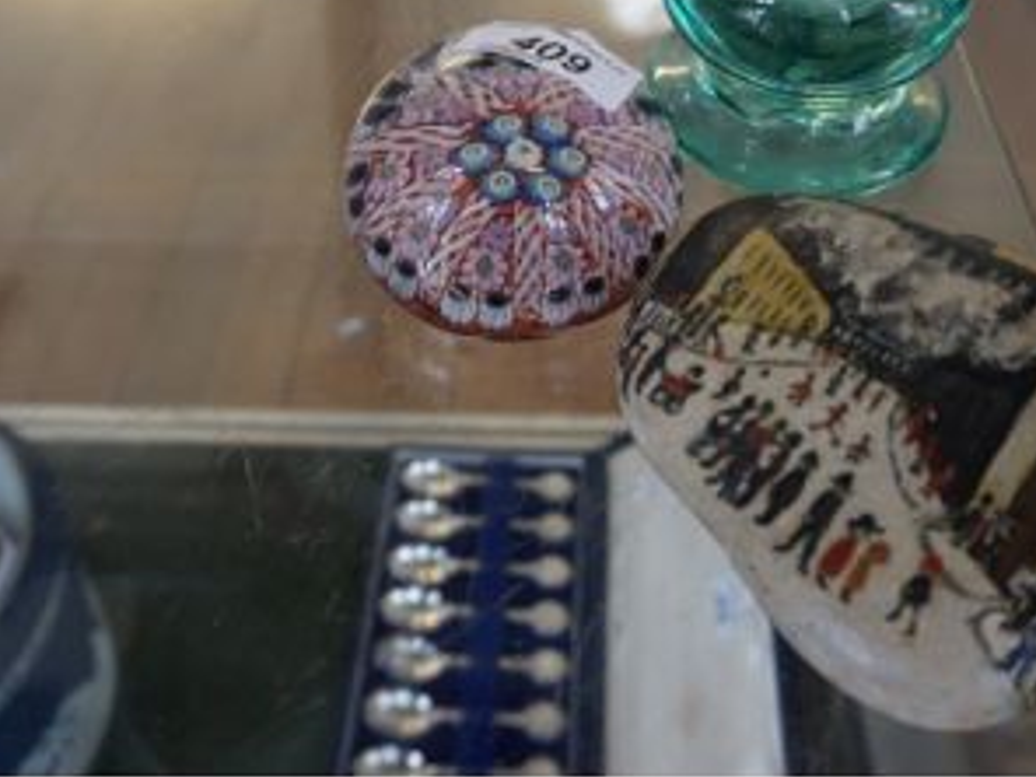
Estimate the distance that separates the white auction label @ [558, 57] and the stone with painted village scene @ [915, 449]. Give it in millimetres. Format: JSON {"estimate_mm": 113}
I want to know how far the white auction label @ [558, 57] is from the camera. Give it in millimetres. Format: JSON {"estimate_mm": 364}
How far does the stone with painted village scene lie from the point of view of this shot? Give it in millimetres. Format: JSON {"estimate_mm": 308}
